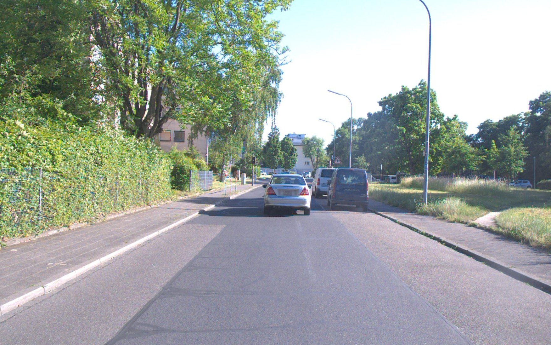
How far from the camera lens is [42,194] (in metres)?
10.9

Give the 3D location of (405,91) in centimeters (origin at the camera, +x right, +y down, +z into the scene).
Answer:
(1693, -999, 6553)

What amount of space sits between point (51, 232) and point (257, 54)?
1235 cm

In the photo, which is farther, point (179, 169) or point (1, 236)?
point (179, 169)

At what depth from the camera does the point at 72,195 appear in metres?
12.5

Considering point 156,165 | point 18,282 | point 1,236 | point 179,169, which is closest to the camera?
point 18,282

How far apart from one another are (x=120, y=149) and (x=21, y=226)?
6.19 m

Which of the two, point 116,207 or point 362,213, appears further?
point 362,213

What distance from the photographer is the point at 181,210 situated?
18.8 metres

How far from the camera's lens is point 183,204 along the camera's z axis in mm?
21924

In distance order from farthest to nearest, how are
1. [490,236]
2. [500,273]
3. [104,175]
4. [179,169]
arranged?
1. [179,169]
2. [104,175]
3. [490,236]
4. [500,273]

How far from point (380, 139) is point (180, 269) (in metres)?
61.5

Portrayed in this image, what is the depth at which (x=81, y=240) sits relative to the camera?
34.5 ft

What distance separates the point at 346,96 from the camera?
48.1 metres

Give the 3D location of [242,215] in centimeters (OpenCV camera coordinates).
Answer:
(-114, 142, 1762)

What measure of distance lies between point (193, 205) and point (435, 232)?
10855 mm

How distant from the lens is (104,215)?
47.8ft

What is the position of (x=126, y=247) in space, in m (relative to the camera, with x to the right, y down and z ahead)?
(-2.87, 1.37, 9.88)

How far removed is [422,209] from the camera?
20.1 m

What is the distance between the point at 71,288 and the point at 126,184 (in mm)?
10114

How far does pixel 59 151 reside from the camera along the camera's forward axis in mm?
11613

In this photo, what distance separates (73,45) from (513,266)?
1404cm

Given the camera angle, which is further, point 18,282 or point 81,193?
point 81,193
